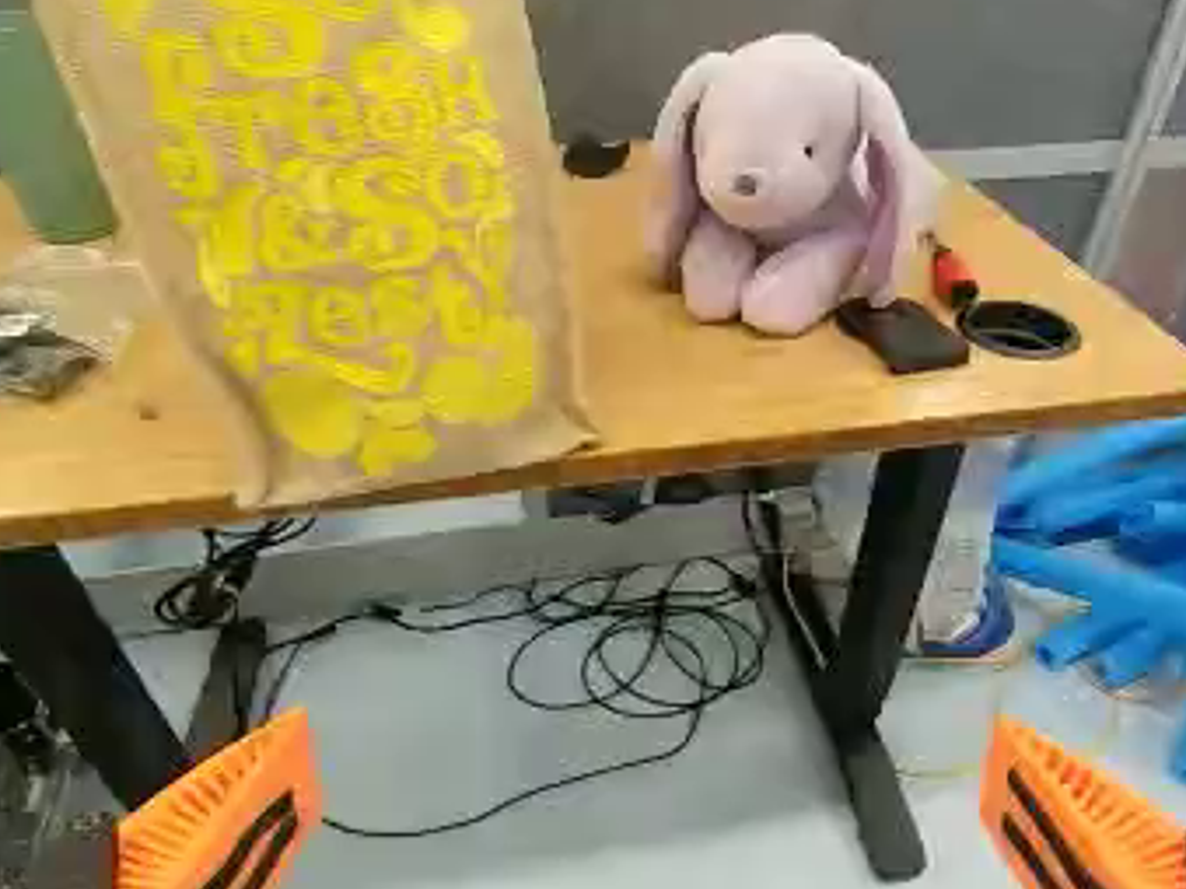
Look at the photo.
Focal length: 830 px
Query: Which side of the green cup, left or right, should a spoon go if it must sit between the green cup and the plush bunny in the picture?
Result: Right.
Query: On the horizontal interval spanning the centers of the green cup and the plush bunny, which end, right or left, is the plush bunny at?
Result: Right.
